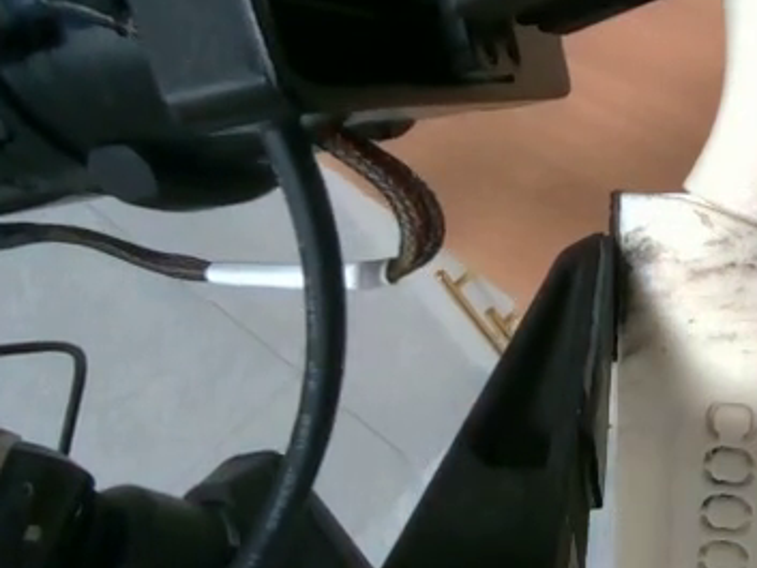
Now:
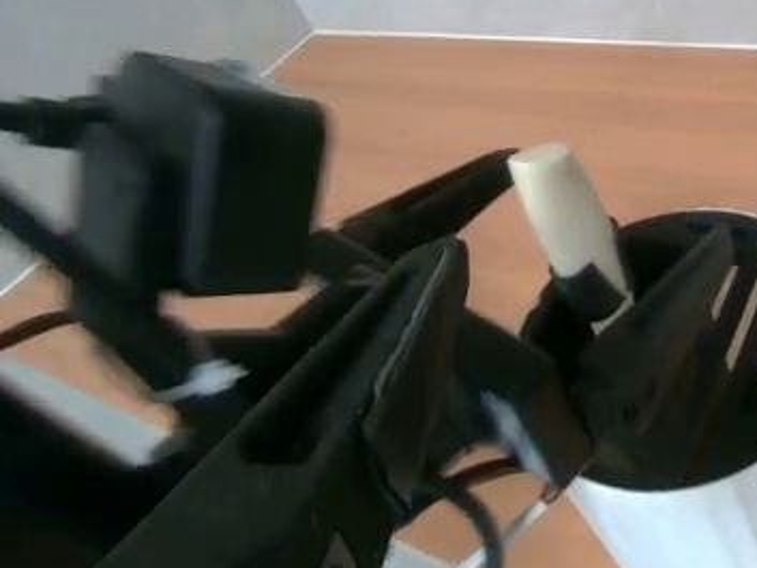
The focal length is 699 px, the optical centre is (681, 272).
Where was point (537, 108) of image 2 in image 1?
out of view
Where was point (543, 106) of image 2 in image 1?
out of view
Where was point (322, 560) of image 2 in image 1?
on the gripper
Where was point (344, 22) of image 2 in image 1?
out of view
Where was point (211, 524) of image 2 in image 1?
on the gripper
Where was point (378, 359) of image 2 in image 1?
on the gripper
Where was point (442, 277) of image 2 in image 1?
on the gripper
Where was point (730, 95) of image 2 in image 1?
out of view
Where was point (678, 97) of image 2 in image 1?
out of view
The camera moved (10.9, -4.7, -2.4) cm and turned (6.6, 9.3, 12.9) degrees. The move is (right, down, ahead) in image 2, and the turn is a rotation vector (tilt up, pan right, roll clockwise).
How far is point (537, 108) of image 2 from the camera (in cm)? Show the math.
Match in image 1: out of view, so can't triangulate
Depth by eye ≈ 80.7 cm
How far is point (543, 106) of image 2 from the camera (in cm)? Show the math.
Match in image 1: out of view, so can't triangulate
Depth by eye ≈ 80.7 cm
